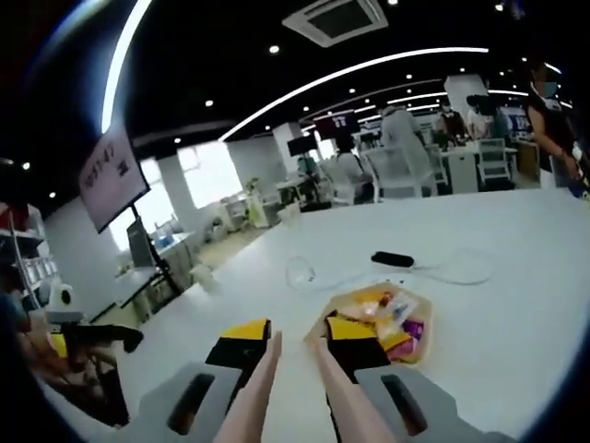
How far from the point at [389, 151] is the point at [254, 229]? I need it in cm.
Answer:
342.7
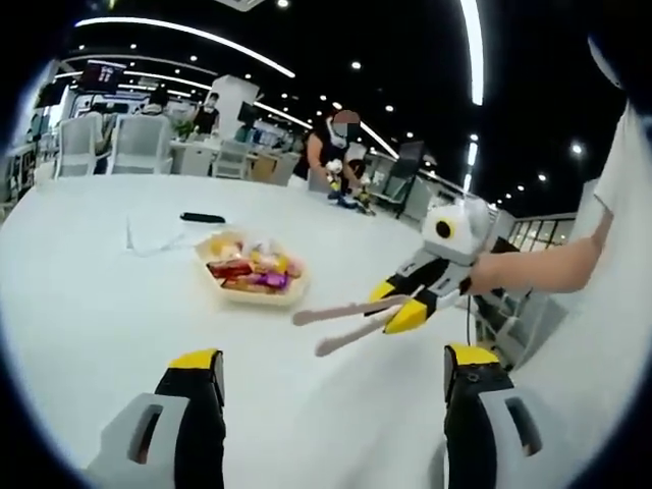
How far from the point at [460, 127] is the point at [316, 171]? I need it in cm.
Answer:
366.5
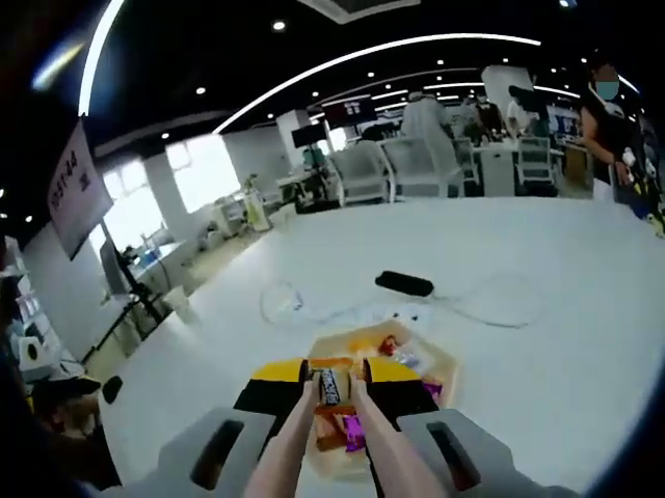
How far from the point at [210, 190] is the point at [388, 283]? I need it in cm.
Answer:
512.1
